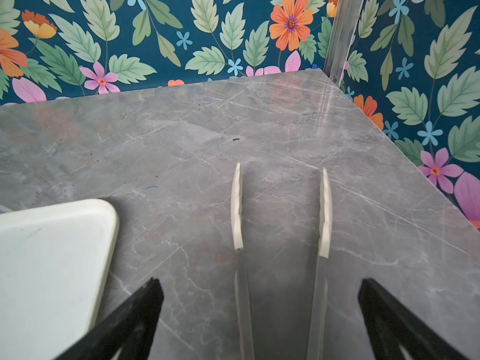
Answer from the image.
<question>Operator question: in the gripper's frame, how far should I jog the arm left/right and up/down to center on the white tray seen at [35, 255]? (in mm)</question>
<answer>196 mm to the left, 52 mm down</answer>
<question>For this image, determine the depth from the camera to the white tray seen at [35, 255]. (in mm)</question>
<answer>177 mm</answer>
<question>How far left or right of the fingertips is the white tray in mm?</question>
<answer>196 mm to the left</answer>
